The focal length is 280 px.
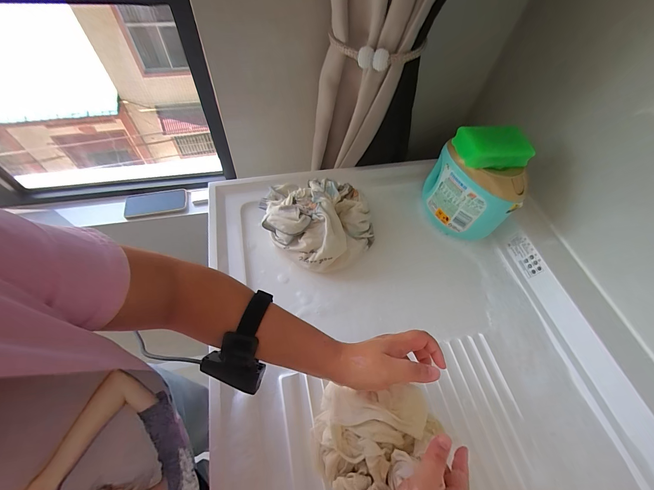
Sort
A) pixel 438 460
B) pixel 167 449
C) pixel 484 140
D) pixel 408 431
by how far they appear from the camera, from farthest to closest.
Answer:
pixel 484 140, pixel 408 431, pixel 438 460, pixel 167 449

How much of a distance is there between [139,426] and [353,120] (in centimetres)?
52.0

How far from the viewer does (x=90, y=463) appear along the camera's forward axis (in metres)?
0.166

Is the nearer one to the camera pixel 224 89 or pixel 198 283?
pixel 198 283

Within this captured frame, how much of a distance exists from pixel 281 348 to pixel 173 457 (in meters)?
0.122

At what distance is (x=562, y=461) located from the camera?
0.392 m

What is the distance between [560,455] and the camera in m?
0.395

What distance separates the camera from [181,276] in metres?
0.289

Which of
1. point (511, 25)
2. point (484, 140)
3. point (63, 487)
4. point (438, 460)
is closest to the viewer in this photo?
point (63, 487)

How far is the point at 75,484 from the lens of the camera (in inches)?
6.25

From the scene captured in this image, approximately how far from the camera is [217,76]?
1026mm

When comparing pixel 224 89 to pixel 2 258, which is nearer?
pixel 2 258

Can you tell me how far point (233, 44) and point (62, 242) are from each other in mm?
878

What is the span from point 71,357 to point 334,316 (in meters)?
0.345

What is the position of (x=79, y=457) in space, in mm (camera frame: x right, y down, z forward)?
(-142, 122, 162)

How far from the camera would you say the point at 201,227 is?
0.812 metres

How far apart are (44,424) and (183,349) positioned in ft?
1.799

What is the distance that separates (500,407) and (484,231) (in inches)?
11.64

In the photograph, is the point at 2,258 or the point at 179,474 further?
the point at 179,474

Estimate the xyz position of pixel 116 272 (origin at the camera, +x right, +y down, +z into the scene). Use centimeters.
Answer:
(-17.4, 2.3, 23.4)

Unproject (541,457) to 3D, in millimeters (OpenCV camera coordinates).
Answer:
(296, 294, 392)

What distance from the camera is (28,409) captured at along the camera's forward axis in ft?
0.499

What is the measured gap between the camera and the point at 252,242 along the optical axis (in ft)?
1.748
